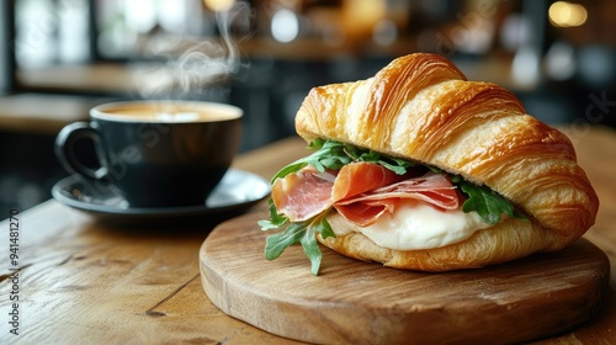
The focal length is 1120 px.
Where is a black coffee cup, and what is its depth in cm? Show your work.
Position in the image: (154, 150)
Opposite edges: (56, 150), (238, 146)
Size in the image = sqrt((238 - 56)^2 + (150 - 146)^2) = 182 px
Physical size ≈ 11.7 cm
Depth = focal length * physical size / size in the image = 1120 * 11.7 / 182 = 72.0 cm
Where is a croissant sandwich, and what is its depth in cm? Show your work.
Position in the image: (426, 174)
Opposite edges: (281, 169), (591, 186)
Size in the image = sqrt((591 - 281)^2 + (186 - 169)^2) = 310 px
Physical size ≈ 15.8 cm
Depth = focal length * physical size / size in the image = 1120 * 15.8 / 310 = 57.1 cm
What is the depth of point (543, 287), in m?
0.539
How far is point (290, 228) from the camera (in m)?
0.593
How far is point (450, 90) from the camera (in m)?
0.573
